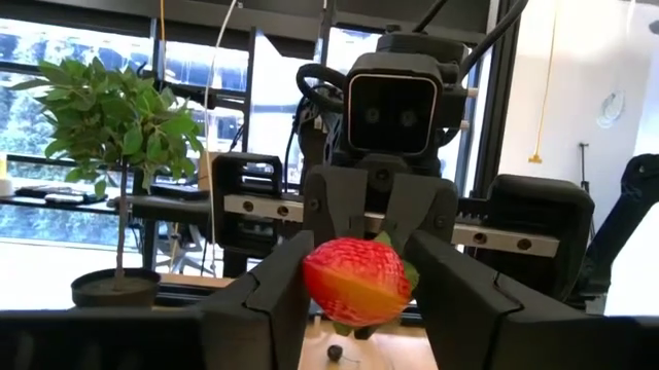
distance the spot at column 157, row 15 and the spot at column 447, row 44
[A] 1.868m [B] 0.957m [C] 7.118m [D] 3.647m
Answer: D
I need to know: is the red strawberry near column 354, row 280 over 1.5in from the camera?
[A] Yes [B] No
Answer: A
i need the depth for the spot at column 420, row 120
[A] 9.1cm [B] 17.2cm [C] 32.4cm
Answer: B
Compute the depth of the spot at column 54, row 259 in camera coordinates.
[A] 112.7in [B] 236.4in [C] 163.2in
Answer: A
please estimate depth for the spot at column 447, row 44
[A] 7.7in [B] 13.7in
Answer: A
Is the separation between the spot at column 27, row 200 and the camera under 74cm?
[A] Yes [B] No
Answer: B
